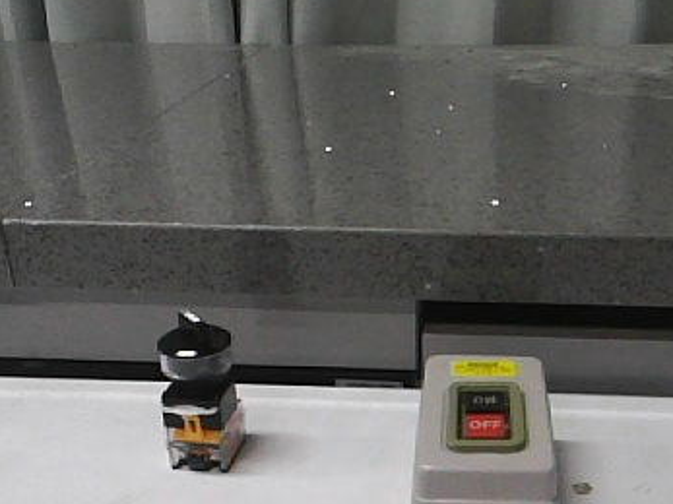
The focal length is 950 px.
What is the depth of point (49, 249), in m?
0.512
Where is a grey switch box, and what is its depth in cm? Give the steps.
Position in the image: (483, 472)
Opposite edges: (416, 460), (555, 460)
Size in pixels = 555 - 416 = 139 px
True size ~ 5.6 cm
Depth = focal length * true size / size in pixels = 950 * 5.6 / 139 = 38.3 cm
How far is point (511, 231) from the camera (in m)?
0.486
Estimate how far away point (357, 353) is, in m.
0.539
